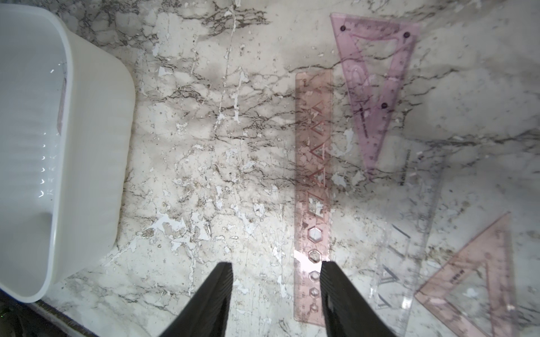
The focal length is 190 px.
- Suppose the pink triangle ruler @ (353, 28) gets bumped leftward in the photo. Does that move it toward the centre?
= yes
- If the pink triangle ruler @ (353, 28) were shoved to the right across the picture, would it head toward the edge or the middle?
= the edge
